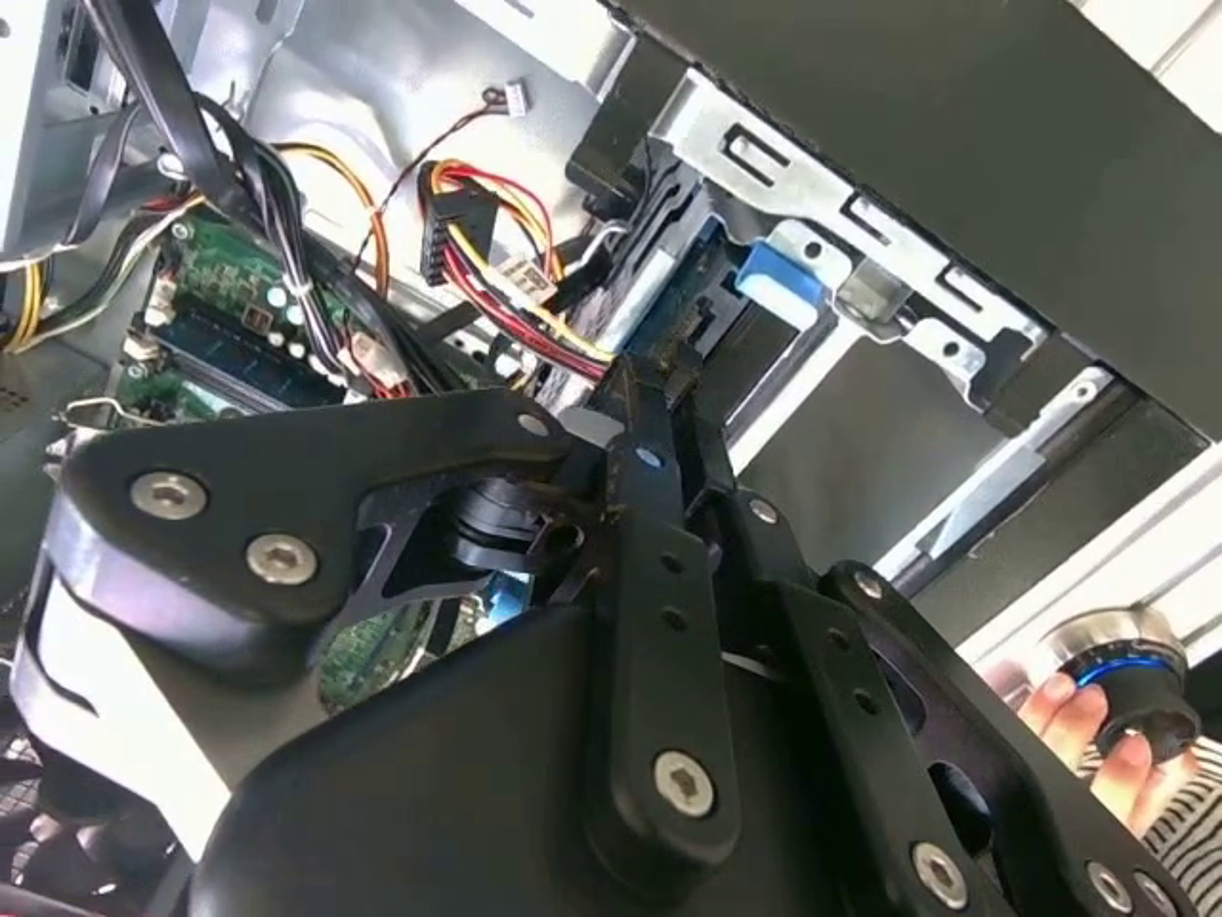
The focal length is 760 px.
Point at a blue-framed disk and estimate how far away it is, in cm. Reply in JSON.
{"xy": [787, 272], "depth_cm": 14.7}
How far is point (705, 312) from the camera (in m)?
0.16
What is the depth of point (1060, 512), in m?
0.15
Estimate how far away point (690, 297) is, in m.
0.16
